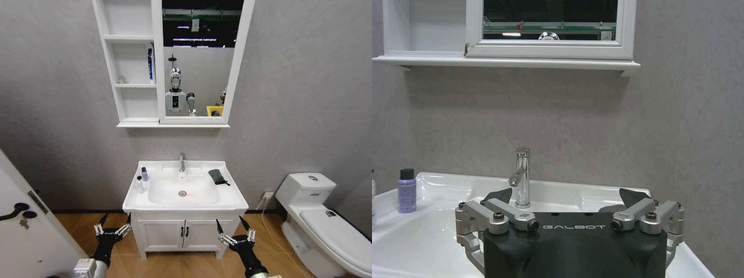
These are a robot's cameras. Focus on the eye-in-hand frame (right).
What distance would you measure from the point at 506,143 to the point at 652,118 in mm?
495

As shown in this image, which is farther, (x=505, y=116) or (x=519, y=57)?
(x=505, y=116)

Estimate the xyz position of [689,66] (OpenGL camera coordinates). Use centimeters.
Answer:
(42.1, 23.1, -70.4)

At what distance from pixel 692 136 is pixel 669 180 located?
15.9cm

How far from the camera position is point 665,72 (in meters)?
0.713

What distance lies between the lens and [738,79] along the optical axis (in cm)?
69.3

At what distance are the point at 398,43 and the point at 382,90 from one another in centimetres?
20.2

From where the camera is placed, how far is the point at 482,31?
659mm

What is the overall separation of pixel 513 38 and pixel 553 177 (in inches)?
18.42

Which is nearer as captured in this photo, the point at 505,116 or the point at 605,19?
the point at 605,19

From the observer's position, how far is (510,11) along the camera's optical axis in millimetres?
683

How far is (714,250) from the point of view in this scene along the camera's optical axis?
75.0 centimetres

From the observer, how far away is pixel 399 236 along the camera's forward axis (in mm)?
547

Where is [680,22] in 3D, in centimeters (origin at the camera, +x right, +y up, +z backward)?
(38.9, 36.7, -69.5)

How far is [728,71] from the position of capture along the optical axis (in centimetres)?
69.3

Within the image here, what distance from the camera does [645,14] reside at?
704mm

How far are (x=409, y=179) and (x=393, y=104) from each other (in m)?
0.358

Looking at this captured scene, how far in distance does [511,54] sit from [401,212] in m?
0.543

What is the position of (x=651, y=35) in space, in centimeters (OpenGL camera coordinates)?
(30.2, 33.1, -70.7)

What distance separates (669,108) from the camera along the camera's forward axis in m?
0.722
